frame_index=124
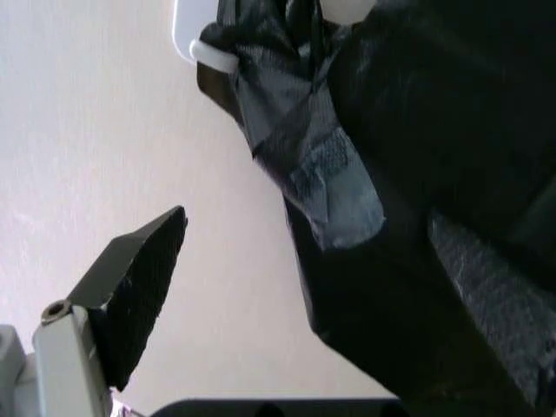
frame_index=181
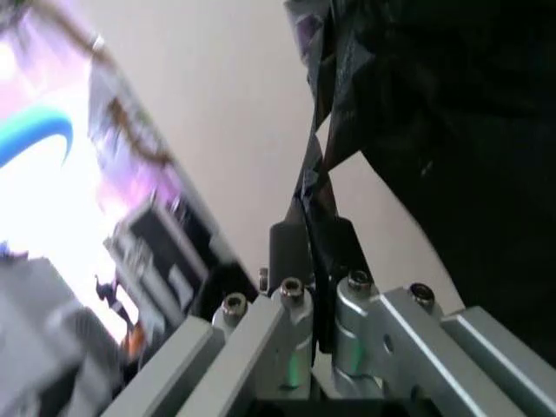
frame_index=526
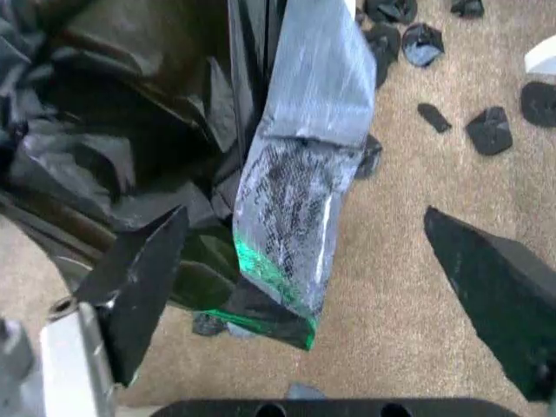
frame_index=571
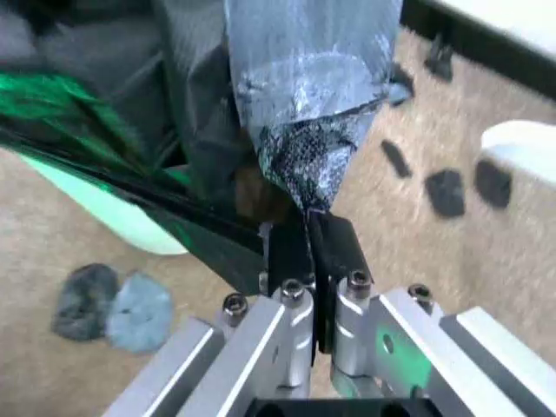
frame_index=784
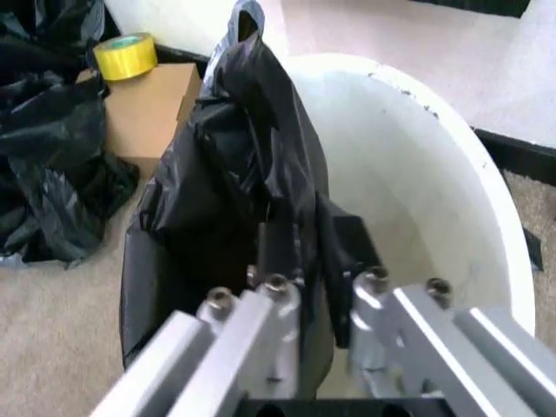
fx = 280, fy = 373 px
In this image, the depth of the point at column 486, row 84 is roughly 39 cm.
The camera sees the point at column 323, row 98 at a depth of 25 cm.
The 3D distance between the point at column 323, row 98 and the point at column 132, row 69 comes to 51 cm.
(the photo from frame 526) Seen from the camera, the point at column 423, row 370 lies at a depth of 37 cm.
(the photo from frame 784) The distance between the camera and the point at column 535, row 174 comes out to 44 cm.
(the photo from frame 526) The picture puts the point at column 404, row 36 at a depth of 48 cm.
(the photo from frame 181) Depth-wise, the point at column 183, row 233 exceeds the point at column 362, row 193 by 70 cm.
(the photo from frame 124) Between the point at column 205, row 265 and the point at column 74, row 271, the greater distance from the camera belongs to the point at column 74, row 271.
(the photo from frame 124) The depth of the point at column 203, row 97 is 19 cm.
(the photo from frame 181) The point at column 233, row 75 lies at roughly 46 cm from the camera.
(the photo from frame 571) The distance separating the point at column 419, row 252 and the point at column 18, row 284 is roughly 48 cm.
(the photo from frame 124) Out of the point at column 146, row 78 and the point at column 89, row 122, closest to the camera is the point at column 146, row 78.
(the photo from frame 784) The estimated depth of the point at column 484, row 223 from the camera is 19 cm.
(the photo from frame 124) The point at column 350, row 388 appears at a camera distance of 33 cm.
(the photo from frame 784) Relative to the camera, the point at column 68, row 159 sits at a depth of 50 cm.
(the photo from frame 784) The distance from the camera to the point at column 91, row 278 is 52 cm.
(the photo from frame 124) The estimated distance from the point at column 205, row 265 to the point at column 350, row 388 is 20 cm.
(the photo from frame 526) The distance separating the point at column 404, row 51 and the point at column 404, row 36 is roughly 2 cm.
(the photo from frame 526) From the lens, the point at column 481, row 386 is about 36 cm away.
